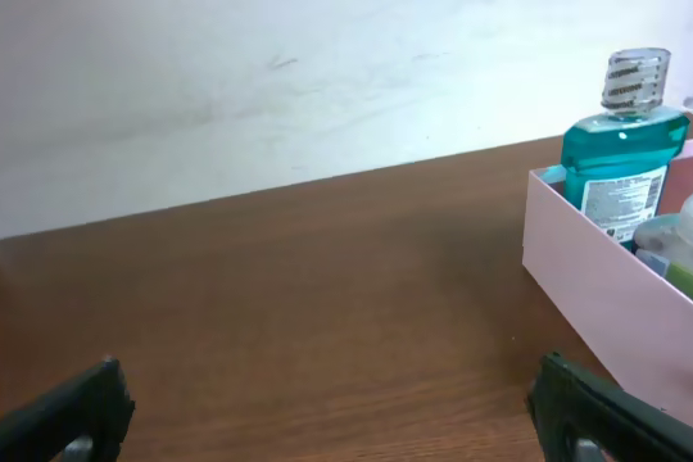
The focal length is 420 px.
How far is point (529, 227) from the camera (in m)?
0.347
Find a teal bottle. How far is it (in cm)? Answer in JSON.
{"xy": [624, 141], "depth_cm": 27.4}
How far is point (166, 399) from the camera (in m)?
0.319
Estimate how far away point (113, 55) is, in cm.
54.0
